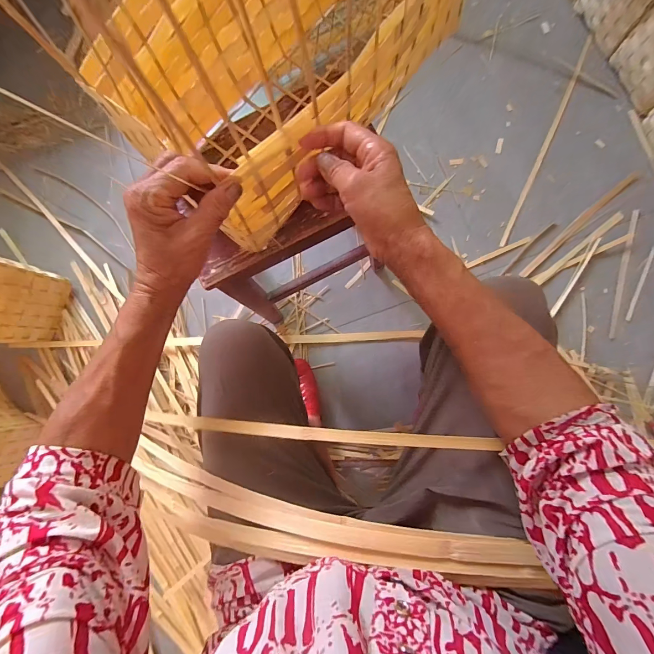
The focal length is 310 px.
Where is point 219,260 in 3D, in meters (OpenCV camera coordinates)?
(-0.153, -0.094, 0.446)

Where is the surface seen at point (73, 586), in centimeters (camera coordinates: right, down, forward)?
(-16.5, 16.9, 20.4)

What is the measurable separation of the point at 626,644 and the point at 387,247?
26.6 cm

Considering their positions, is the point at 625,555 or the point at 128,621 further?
the point at 128,621

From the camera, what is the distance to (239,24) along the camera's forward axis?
41.5cm

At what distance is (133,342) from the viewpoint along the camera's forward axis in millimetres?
270

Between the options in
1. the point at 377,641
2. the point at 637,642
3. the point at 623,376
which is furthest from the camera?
the point at 623,376

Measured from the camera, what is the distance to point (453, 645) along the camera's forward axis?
0.713 feet

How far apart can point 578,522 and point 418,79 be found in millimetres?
1031

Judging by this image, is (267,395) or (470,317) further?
(267,395)

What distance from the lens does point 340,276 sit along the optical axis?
0.81 meters

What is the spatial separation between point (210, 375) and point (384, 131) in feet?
2.69

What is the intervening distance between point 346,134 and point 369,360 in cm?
56.2

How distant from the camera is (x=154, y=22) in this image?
34.5 centimetres

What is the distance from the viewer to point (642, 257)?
2.529 ft

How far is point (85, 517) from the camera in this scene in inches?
9.05

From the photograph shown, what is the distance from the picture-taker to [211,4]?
38.0cm

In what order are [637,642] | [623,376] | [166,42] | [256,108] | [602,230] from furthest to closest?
[602,230]
[623,376]
[256,108]
[166,42]
[637,642]

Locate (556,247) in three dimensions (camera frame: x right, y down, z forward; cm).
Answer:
(57.8, -20.1, 78.7)

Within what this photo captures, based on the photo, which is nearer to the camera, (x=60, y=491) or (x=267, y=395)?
(x=60, y=491)

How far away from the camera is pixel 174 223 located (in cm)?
26.6

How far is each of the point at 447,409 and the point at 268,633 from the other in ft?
0.74

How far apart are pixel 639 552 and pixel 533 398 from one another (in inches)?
3.64
